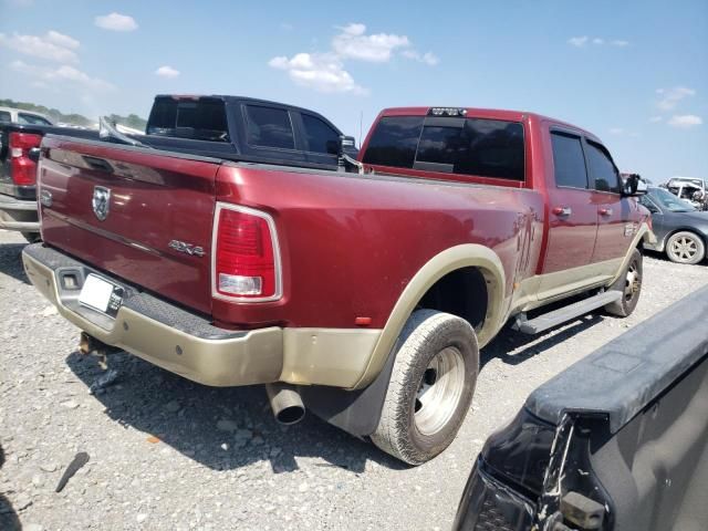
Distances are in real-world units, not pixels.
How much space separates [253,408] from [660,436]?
7.49 feet

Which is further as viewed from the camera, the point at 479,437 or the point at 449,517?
the point at 479,437

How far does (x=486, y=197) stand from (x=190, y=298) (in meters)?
1.75

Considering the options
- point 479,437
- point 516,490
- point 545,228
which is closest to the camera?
point 516,490

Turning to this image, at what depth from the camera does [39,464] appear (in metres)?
2.41

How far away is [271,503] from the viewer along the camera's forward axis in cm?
229

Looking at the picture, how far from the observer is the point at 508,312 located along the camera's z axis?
3.33 metres

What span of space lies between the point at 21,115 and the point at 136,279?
46.9ft

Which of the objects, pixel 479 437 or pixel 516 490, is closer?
pixel 516 490

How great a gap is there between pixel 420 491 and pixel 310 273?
1280 millimetres

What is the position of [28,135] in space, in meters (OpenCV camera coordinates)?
(-3.09, -1.23, 4.82)

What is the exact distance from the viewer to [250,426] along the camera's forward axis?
2.87 m

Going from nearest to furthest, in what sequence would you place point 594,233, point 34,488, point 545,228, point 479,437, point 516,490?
1. point 516,490
2. point 34,488
3. point 479,437
4. point 545,228
5. point 594,233

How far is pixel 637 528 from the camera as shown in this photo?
1.06m

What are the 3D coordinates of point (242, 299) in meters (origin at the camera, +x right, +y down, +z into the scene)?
(-0.41, 0.12, 1.87)

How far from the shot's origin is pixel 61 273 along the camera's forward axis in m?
2.54

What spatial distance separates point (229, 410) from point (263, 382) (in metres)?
1.13

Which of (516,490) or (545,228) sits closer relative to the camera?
(516,490)

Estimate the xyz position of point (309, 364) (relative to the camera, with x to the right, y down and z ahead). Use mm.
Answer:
(-184, 406, 2080)

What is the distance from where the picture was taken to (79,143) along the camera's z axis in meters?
2.57

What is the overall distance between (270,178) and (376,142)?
9.45 feet

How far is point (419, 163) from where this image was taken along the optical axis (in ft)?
13.8

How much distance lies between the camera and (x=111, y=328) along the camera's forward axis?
225 cm
